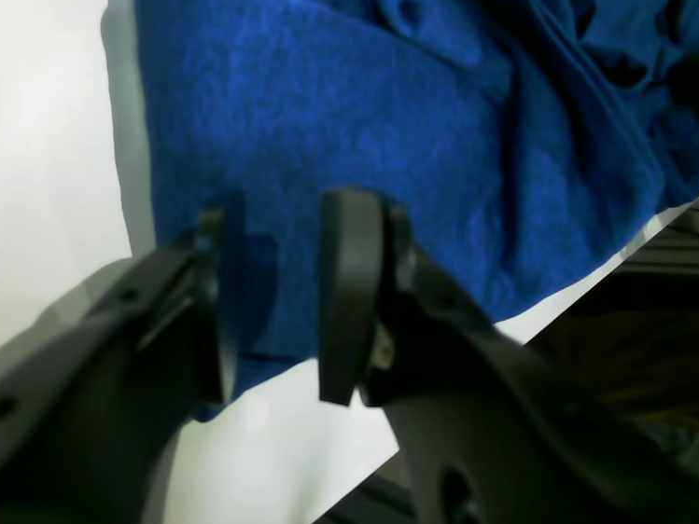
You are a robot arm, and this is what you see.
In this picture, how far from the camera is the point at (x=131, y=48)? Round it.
14 cm
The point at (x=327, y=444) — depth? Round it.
19 cm
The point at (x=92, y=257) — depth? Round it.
13 cm
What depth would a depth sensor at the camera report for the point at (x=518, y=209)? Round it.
22 cm
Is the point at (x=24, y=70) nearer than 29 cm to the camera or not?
yes
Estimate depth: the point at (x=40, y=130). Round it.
12 cm
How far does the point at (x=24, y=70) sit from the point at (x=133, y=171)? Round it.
4 cm
